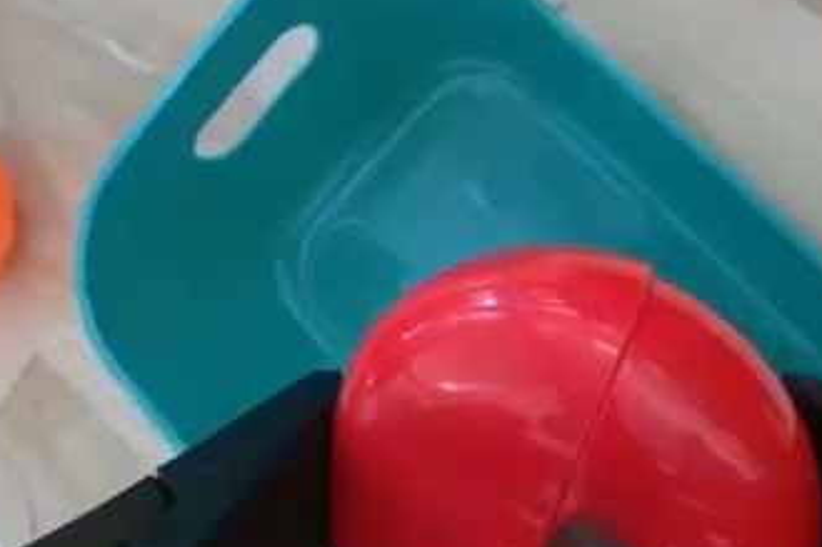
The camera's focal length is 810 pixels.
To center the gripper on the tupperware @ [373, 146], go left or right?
Left.
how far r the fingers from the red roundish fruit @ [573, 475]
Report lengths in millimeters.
Around 34 mm.
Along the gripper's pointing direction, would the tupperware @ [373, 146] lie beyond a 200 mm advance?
No.
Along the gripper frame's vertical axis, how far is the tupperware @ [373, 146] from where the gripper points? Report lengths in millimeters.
20 mm up.
